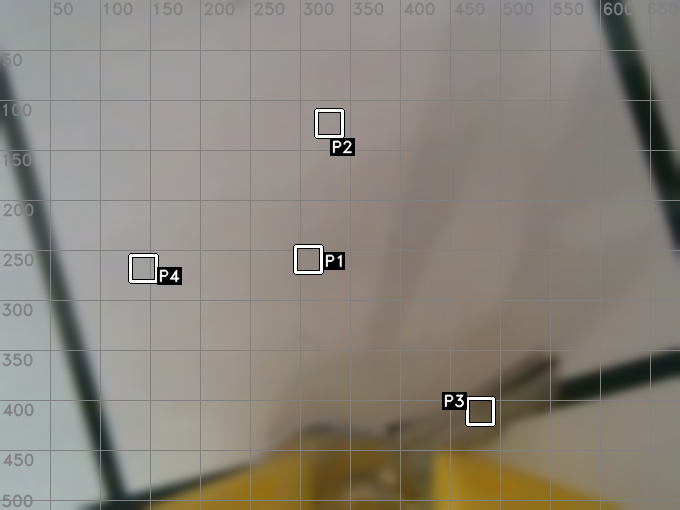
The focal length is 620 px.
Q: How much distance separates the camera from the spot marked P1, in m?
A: Roughly 0.102 m.
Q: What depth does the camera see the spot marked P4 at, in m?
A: Roughly 0.107 m.
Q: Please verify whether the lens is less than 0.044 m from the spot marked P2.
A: Nope.
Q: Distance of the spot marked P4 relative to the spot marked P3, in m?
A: Roughly 0.061 m.
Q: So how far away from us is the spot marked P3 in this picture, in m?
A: Roughly 0.097 m.
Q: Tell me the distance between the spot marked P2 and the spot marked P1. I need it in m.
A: Roughly 0.022 m.
